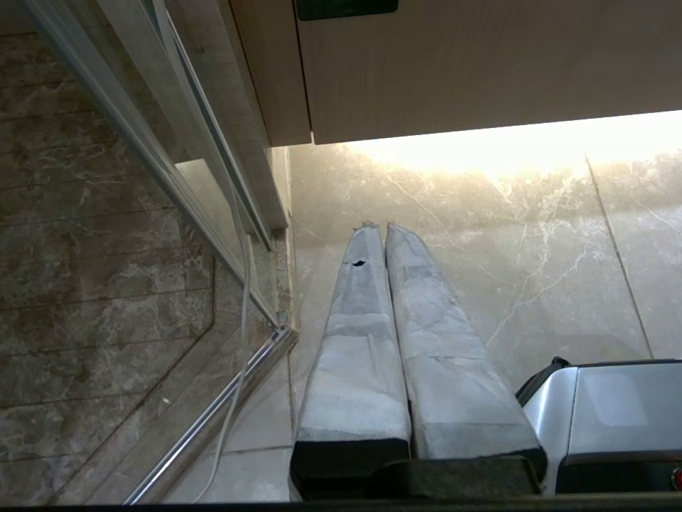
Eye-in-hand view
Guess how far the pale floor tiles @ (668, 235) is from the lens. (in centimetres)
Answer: About 80.3 centimetres from the camera.
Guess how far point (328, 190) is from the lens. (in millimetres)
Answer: 853 millimetres, roughly.
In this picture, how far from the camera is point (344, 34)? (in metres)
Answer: About 0.475 metres.
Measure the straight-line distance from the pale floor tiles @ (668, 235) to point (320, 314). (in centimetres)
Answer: Close to 63.1 centimetres.
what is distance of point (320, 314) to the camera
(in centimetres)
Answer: Around 76.5 centimetres.
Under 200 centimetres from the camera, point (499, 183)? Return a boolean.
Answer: true
